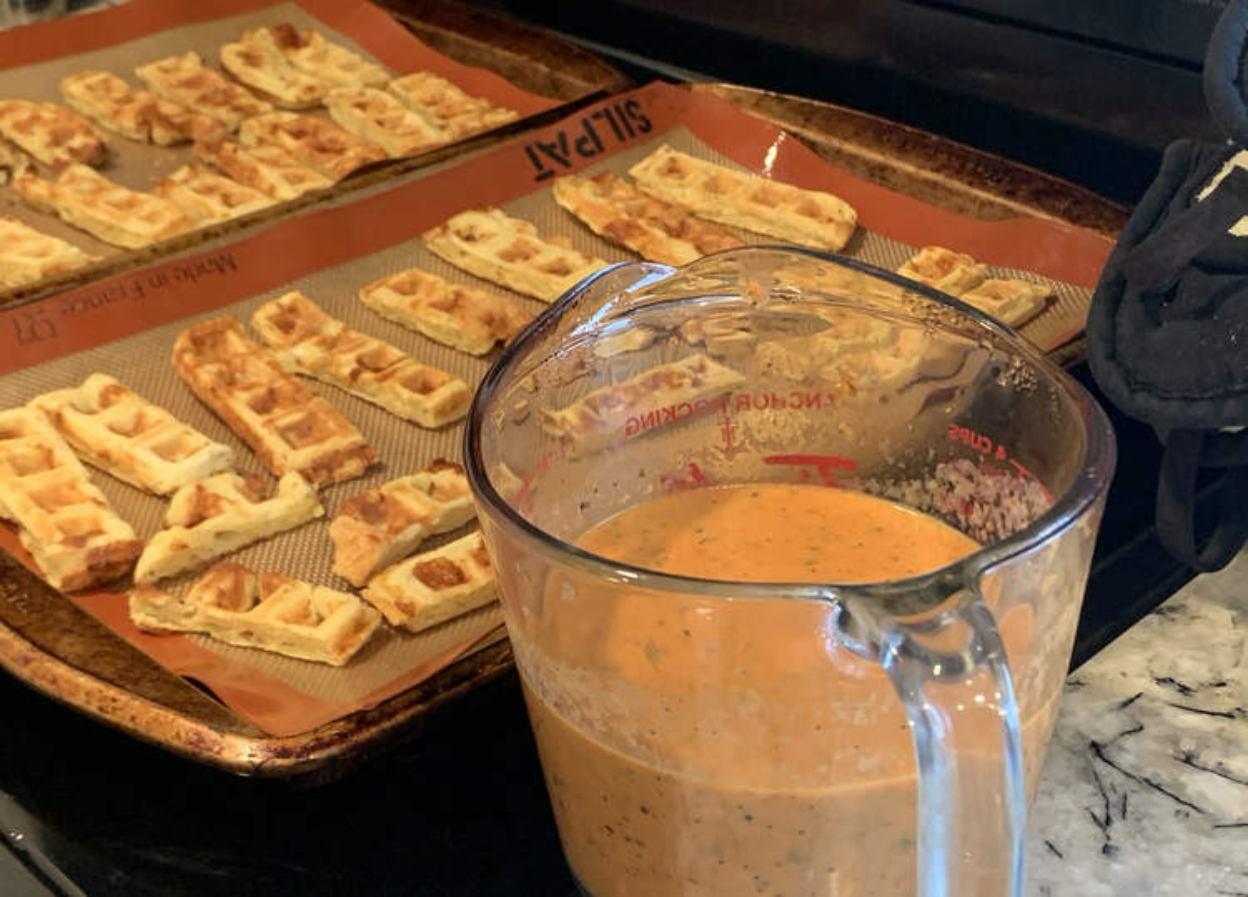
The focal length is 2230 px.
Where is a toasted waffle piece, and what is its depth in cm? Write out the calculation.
Pixel: (260, 613)
Edge pixels: (130, 596), (376, 626)
Span in the image = sqrt((376 - 130)^2 + (626 - 596)^2) = 248 px
True span: about 9.0 cm
Distance = focal length * true span / span in the image = 2230 * 9.0 / 248 = 80.9 cm
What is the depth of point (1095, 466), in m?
0.566
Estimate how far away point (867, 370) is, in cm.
66.4
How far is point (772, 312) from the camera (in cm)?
67.0
